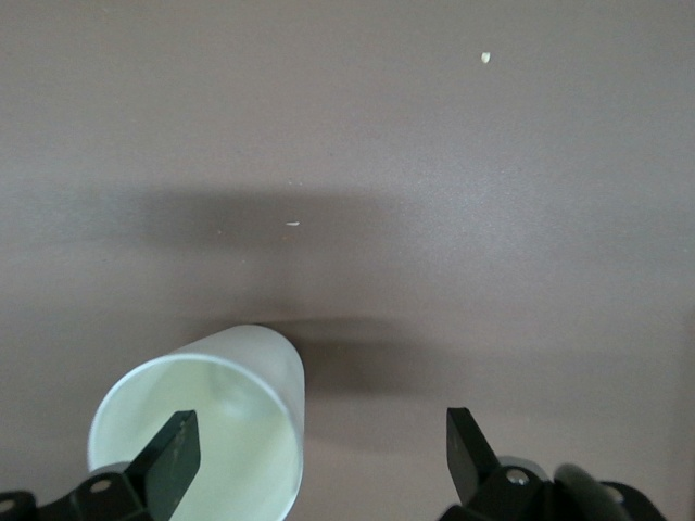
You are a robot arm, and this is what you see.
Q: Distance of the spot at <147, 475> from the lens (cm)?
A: The spot at <147, 475> sits 11.3 centimetres from the camera.
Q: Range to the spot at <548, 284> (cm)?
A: The distance between the lens and the spot at <548, 284> is 21.6 centimetres.
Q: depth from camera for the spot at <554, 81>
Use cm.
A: From where the picture was taken, the spot at <554, 81> is about 20.5 centimetres away.
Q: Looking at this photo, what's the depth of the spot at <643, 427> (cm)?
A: The depth of the spot at <643, 427> is 22.2 centimetres.
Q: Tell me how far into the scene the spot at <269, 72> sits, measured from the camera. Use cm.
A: The camera is separated from the spot at <269, 72> by 20.9 centimetres.
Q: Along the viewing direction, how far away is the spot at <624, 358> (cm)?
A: The estimated depth of the spot at <624, 358> from the camera is 21.8 centimetres.
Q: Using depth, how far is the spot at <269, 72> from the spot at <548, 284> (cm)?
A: Between the spot at <269, 72> and the spot at <548, 284>, the distance is 17.8 centimetres.
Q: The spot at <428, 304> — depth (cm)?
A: From where the picture was taken, the spot at <428, 304> is about 21.9 centimetres away.
